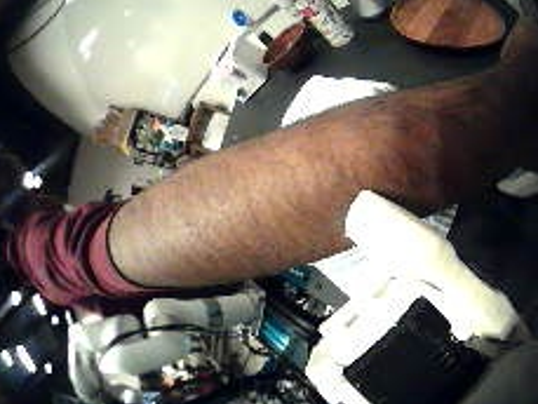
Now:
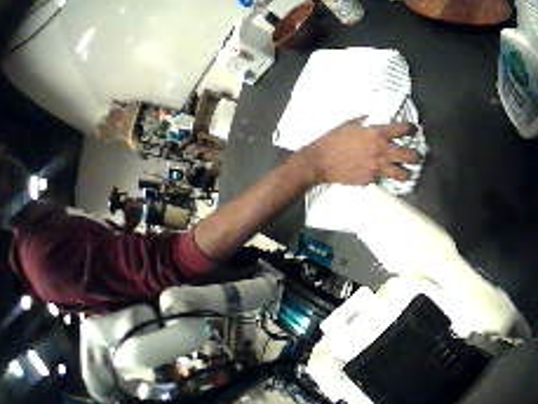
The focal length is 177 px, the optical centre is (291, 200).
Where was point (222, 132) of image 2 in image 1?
[214, 145]
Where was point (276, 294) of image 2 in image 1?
[257, 312]
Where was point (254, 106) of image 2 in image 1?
[246, 125]
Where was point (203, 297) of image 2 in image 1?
[186, 311]
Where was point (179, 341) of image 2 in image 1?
[163, 352]
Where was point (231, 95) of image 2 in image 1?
[225, 109]
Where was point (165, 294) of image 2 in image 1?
[149, 306]
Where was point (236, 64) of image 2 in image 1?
[228, 82]
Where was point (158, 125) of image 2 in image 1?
[153, 133]
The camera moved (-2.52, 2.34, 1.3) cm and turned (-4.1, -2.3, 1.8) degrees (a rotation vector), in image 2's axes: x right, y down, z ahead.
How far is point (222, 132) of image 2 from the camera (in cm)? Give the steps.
In image 1: (214, 145)
Lens distortion: too large to triangulate
Depth by eye ≈ 119.9 cm
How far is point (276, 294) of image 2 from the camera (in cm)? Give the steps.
In image 1: (257, 312)
Lens distortion: too large to triangulate
Depth by eye ≈ 50.3 cm
